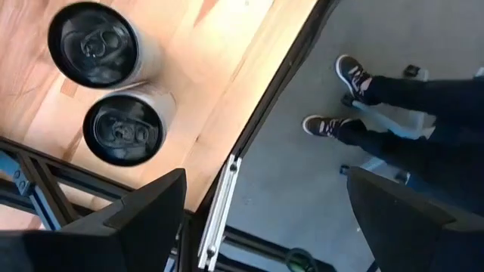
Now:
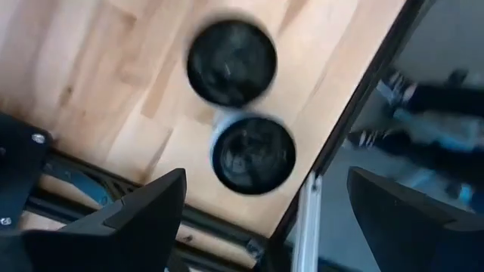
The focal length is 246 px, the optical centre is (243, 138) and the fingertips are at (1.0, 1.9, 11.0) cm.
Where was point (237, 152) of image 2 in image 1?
[107, 128]
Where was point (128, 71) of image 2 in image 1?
[45, 49]
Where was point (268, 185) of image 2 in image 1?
[141, 158]
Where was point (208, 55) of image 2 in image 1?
[70, 37]
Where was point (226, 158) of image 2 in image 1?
[100, 134]
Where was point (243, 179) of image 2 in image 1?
[118, 152]
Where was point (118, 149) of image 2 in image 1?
[38, 126]
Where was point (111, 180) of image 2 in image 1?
[29, 156]
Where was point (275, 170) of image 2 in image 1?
[148, 145]
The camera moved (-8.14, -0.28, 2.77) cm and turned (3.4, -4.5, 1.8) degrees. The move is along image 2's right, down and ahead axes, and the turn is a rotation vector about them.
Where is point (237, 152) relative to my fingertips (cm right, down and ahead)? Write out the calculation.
Match in image 1: (107, 128)
Lens distortion: small
With the camera's turn undone = (107, 128) rotated by (-3.4, 4.5, -1.8) degrees = (131, 147)
Shift in x = 131 - 237 = -106 px
Pixels from centre = 131 - 243 = -112 px
Depth = (focal length * move right - pixels from centre * move ahead) / shift = (246 * (-8.14) - (-112) * 2.77) / (-106) = (-2002.44 - (-310.24)) / (-106) = -1692.2 / (-106) = 16.0 cm
Right of the camera = (x - centre x) * depth / focal length = (237 - 243) * 16.0 / 246 = -0.4 cm
Down from the camera = (y - centre y) * depth / focal length = (152 - 138) * 16.0 / 246 = 0.9 cm
Offset = (right, down, depth) - fingertips = (-0.4, 0.9, 16.0) - (1.0, 1.9, 11.0) = (-1.4, -1.0, 5.0) cm
If I closed now, would that point be between the fingertips? no
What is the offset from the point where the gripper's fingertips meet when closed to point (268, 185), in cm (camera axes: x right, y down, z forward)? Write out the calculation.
Match in image 1: (141, 158)
Lens distortion: small
With the camera's turn undone = (141, 158) rotated by (-3.4, 4.5, -1.8) degrees = (163, 175)
Shift in x = 163 - 268 = -105 px
Pixels from centre = 163 - 243 = -80 px
Depth = (focal length * move right - pixels from centre * move ahead) / shift = (246 * (-8.14) - (-80) * 2.77) / (-105) = (-2002.44 - (-221.6)) / (-105) = -1780.84 / (-105) = 17.0 cm
Right of the camera = (x - centre x) * depth / focal length = (268 - 243) * 17.0 / 246 = 1.7 cm
Down from the camera = (y - centre y) * depth / focal length = (185 - 138) * 17.0 / 246 = 3.2 cm
Offset = (right, down, depth) - fingertips = (1.7, 3.2, 17.0) - (1.0, 1.9, 11.0) = (0.7, 1.3, 6.0) cm
If I closed now, would that point be between the fingertips? no
